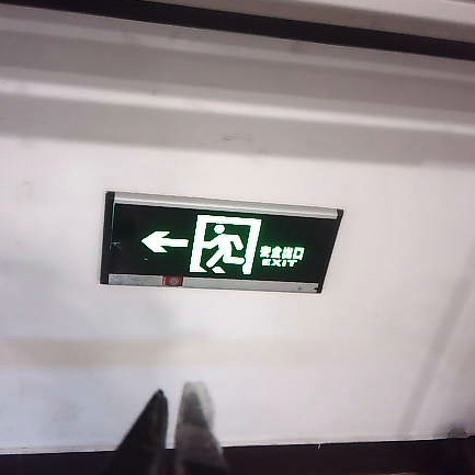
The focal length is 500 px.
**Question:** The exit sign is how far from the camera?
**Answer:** 79.4 centimeters.

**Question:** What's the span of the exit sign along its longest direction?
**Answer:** 38.3 centimeters.

